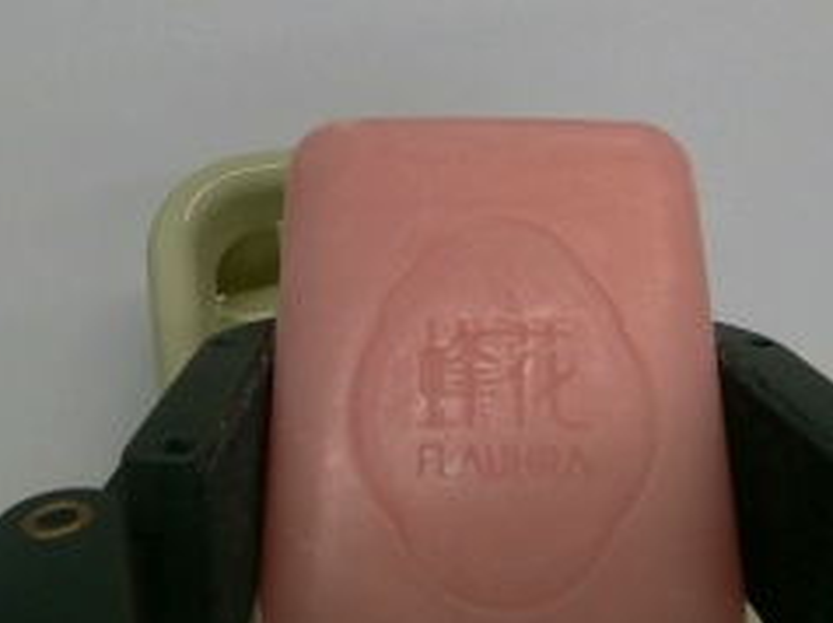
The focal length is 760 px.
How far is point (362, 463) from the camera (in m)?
0.079
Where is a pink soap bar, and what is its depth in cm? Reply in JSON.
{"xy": [502, 586], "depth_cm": 7.5}
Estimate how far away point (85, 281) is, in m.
0.164
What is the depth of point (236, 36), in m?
0.195
